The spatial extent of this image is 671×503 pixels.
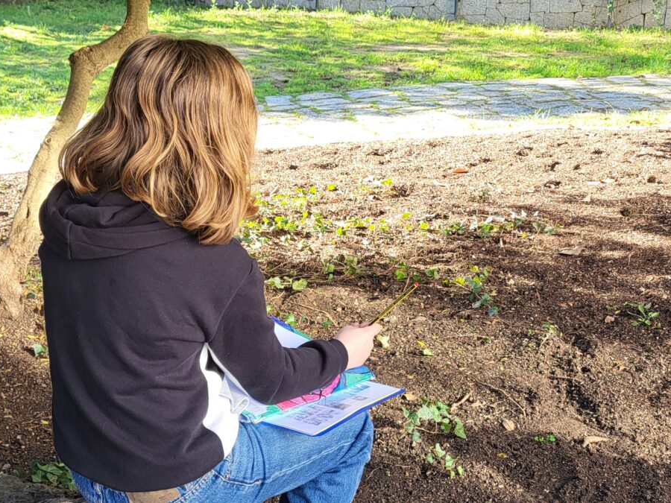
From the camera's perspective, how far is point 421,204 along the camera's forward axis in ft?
16.5

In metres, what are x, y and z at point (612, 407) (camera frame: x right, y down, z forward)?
(1.01, 0.57, 2.87)

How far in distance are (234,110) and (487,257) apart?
2845 mm

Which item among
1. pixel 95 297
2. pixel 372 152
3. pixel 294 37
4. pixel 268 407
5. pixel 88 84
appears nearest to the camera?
pixel 95 297

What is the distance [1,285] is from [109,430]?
2089 mm

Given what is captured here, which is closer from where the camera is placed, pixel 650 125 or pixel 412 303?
pixel 412 303

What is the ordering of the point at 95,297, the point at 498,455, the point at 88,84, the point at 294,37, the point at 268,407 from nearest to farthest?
1. the point at 95,297
2. the point at 268,407
3. the point at 498,455
4. the point at 88,84
5. the point at 294,37

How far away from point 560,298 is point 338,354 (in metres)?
2.21

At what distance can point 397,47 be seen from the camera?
38.5 ft

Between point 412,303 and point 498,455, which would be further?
point 412,303

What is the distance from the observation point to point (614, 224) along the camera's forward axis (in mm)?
4577

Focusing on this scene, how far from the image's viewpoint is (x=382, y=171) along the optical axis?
5.77m

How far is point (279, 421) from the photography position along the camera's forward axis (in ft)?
5.65

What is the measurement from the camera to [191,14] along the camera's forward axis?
13.7 m

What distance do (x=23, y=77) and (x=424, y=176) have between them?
250 inches

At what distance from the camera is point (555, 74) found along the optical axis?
9606 millimetres

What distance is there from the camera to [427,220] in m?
4.75

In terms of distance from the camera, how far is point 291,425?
1685 mm

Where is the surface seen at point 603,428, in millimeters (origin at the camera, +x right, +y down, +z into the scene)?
(944, 626, 2770)

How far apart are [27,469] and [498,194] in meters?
3.54

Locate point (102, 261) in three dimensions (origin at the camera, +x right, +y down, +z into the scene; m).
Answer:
(-0.44, 0.02, 1.46)

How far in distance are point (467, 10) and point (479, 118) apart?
7.50 meters

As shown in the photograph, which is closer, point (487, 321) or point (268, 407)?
point (268, 407)
